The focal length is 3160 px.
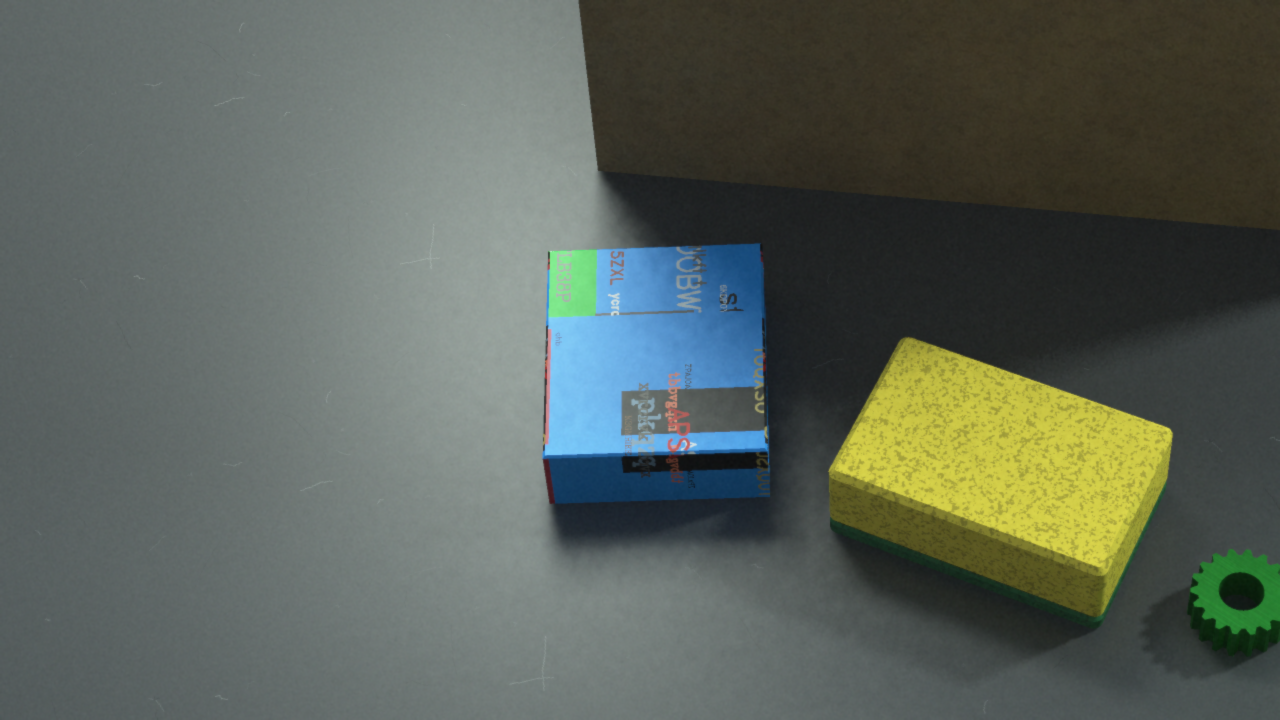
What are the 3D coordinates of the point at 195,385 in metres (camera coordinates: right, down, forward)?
(-0.150, 0.009, 1.069)

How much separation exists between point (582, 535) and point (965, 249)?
6.75 inches

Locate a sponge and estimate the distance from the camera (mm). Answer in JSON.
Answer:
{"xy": [999, 481], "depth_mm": 985}

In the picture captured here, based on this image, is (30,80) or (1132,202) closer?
(1132,202)

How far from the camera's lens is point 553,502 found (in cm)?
102.9

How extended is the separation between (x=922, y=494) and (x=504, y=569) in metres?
0.138

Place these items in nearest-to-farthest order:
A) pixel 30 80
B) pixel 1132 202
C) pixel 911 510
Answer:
pixel 911 510 → pixel 1132 202 → pixel 30 80

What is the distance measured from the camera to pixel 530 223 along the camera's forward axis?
110.1cm

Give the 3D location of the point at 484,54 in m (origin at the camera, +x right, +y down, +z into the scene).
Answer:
(-0.057, -0.111, 1.150)

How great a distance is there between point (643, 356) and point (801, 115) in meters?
0.106

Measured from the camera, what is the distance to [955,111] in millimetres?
1057

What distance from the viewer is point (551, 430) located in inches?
39.95

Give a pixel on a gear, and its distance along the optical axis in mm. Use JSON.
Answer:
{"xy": [1227, 619], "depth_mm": 974}

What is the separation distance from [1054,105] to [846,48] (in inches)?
2.83

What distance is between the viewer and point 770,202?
3.609 ft

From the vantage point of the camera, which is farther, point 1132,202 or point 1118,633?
point 1132,202

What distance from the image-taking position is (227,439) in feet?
3.459

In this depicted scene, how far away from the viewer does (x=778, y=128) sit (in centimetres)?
107.9

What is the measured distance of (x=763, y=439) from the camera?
1.007 meters
